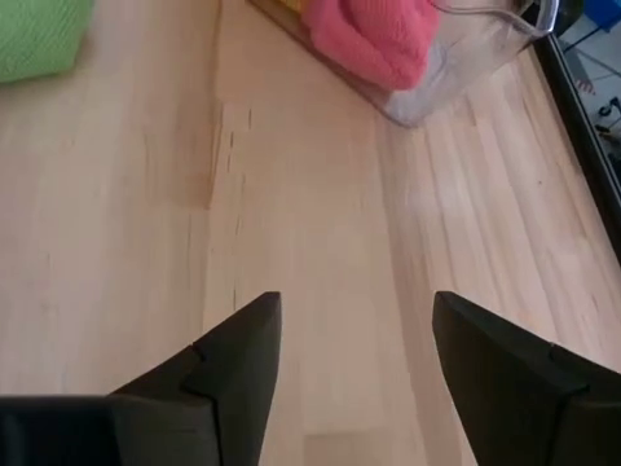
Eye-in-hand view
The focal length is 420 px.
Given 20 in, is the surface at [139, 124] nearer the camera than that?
yes

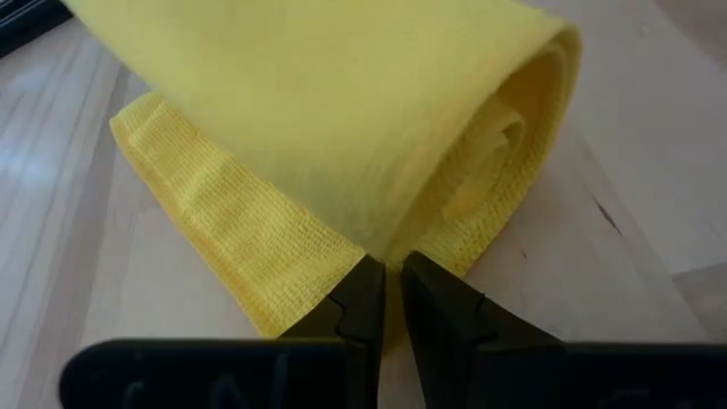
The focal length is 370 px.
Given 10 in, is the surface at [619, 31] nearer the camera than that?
yes

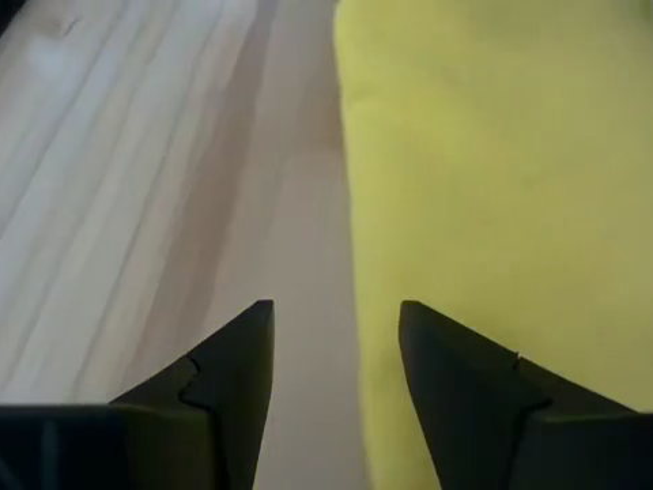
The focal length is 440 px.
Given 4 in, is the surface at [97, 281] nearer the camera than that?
no

